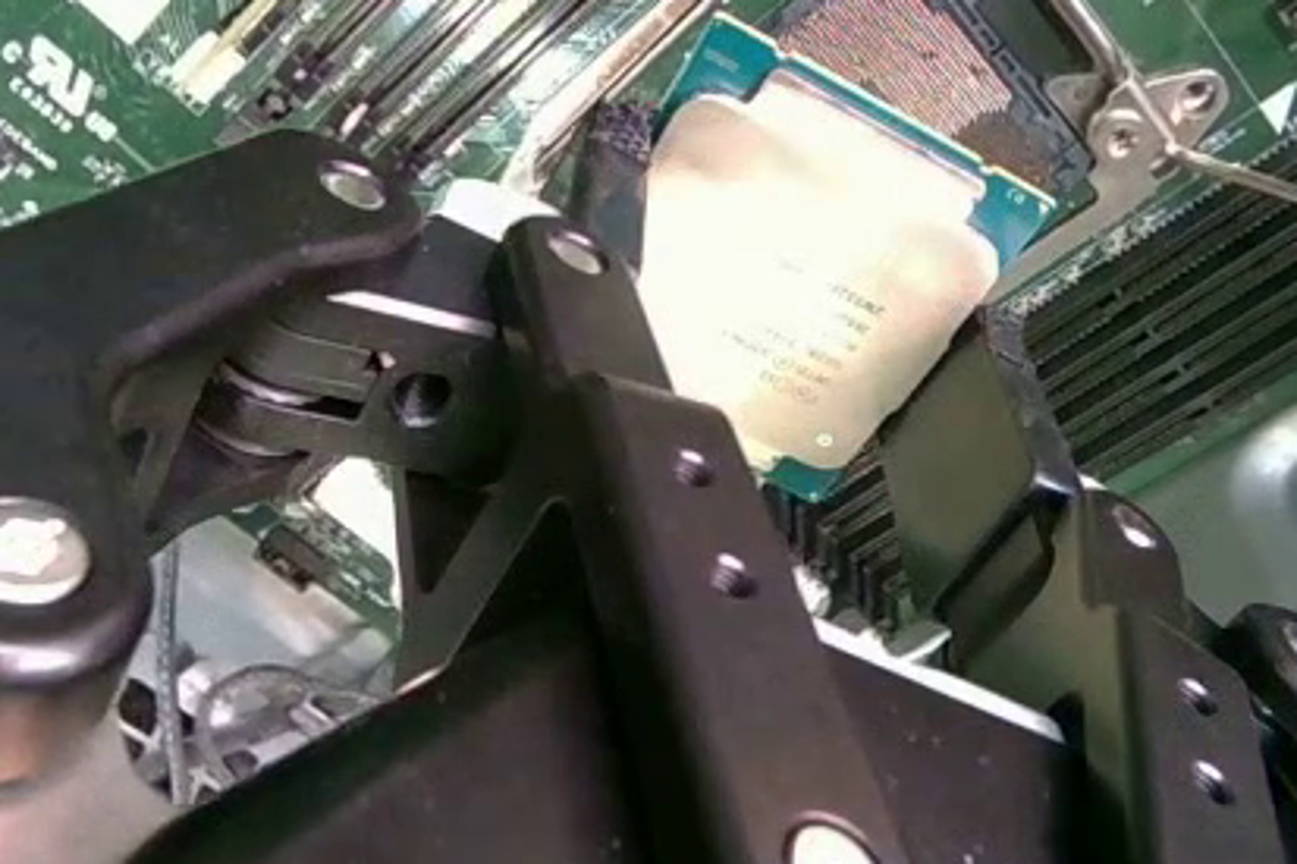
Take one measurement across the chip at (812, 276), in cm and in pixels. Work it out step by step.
Physical size ≈ 4.3 cm
Edges: (648, 176), (940, 355)
Size in the image = √((940 − 648)² + (355 − 176)²) = 342 px
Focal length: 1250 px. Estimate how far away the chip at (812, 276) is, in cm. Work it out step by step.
Depth = focal length × physical size / size in the image = 1250 × 4.3 / 342 = 15.7 cm
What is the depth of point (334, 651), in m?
0.29
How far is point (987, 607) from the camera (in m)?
0.13
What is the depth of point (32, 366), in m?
0.07
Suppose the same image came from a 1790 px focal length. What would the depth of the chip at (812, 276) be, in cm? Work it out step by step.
Depth = focal length × physical size / size in the image = 1790 × 4.3 / 342 = 22.5 cm
